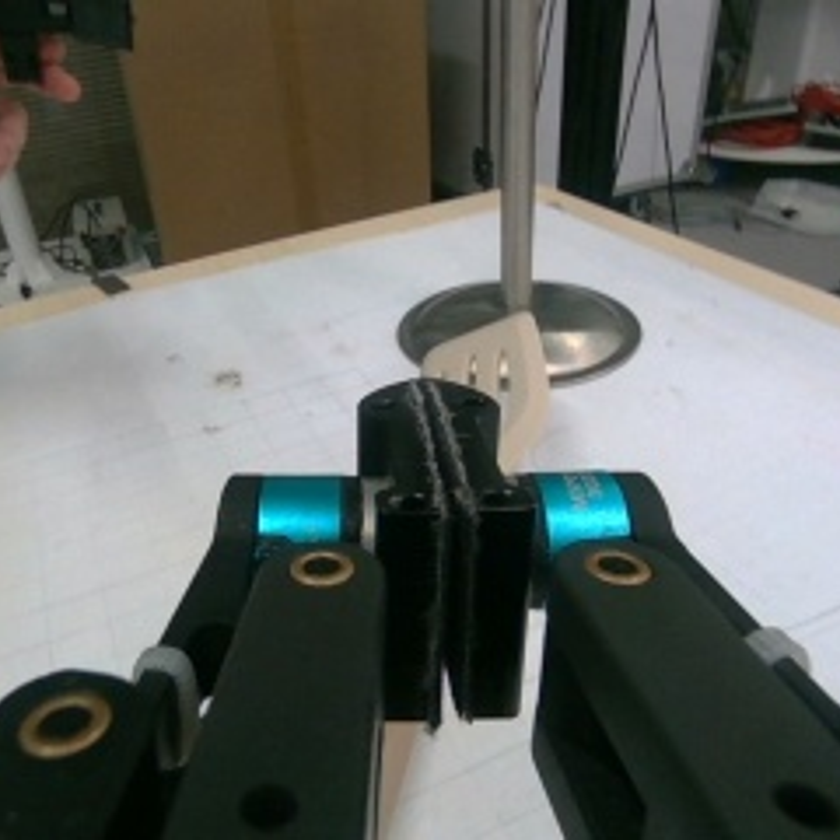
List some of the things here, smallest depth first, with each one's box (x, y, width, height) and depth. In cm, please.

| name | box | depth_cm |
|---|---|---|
| metal utensil stand | [396, 0, 244, 385] | 45.0 |
| cardboard box | [122, 0, 308, 262] | 181.7 |

